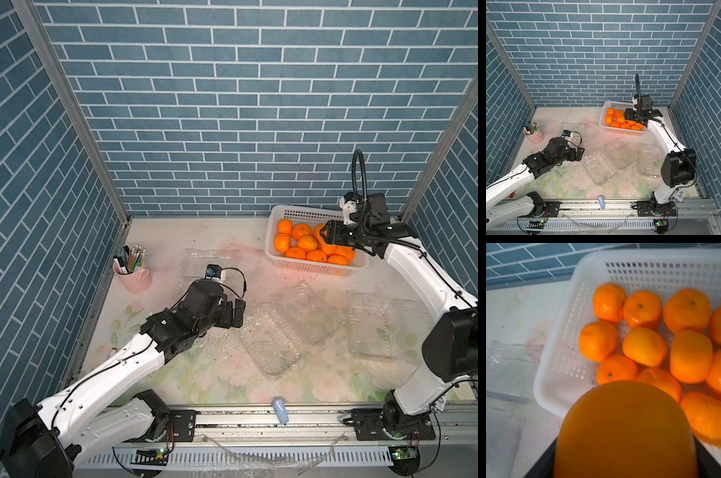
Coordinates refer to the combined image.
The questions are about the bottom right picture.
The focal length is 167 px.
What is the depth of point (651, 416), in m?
0.075
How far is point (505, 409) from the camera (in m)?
0.412
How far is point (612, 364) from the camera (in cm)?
28.5
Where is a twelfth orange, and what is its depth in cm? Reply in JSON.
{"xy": [625, 429], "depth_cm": 7.1}
